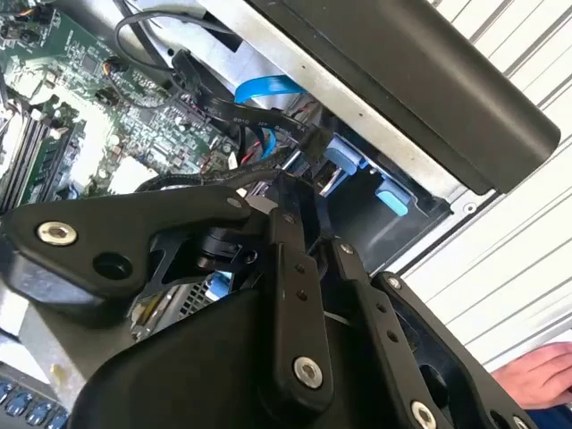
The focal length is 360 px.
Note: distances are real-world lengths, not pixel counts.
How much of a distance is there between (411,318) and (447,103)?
80 millimetres

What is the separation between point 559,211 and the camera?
308mm

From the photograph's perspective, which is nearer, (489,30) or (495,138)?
(495,138)

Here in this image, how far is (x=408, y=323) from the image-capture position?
0.108 m

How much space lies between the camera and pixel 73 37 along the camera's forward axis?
28.5 centimetres

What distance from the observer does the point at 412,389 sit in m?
0.071

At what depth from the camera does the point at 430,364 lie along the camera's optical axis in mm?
99

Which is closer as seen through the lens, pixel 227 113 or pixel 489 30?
pixel 227 113

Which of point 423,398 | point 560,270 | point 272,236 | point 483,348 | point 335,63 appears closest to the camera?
point 423,398

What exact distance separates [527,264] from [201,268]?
34.9 centimetres

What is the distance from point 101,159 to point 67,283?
307 mm

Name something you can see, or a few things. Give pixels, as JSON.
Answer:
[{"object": "disk wire", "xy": [193, 180]}, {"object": "blue cable", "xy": [264, 88]}]

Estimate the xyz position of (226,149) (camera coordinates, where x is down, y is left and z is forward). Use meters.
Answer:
(-0.055, 0.051, 0.310)

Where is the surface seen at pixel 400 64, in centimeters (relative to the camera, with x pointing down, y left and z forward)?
(-5.3, -4.2, 12.7)

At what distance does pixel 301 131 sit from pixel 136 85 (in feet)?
0.724

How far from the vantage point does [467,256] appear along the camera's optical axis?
34.5 cm

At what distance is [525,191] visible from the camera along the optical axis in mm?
305

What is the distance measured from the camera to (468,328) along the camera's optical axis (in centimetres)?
38.4
